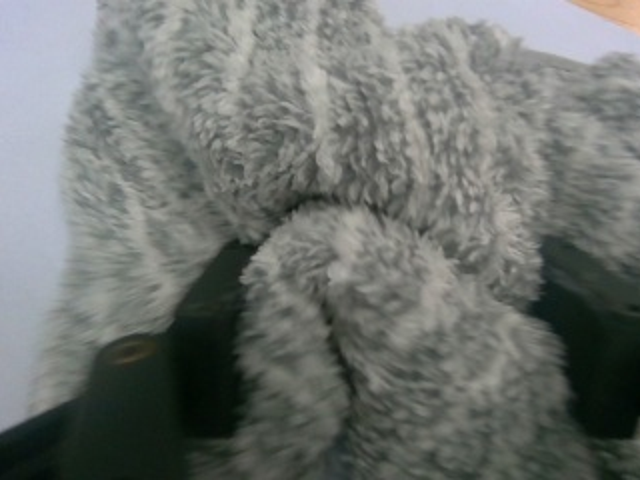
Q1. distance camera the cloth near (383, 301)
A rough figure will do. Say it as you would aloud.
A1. three inches

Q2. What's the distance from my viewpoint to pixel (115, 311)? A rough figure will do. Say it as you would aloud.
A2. four inches

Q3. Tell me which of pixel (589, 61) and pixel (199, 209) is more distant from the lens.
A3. pixel (589, 61)

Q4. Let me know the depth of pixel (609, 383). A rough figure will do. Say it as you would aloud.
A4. three inches

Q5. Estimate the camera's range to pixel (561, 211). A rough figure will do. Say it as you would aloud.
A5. four inches

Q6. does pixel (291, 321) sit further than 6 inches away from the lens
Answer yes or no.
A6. no

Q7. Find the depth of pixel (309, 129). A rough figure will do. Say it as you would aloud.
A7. three inches

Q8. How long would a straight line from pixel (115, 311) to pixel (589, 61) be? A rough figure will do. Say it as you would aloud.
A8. seven inches

